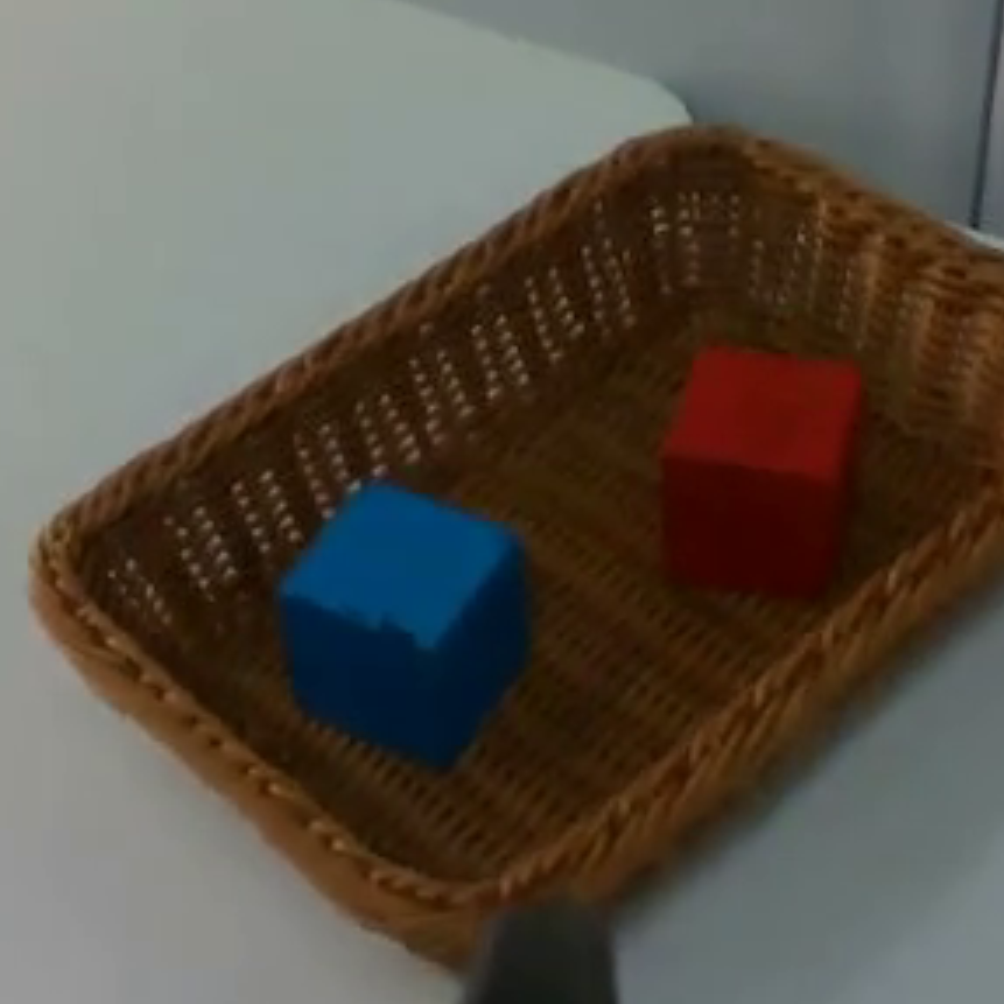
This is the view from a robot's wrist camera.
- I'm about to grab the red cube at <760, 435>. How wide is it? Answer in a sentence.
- I'd put it at 0.051 meters.
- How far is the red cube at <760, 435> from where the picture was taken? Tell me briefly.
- Maybe 0.598 meters.
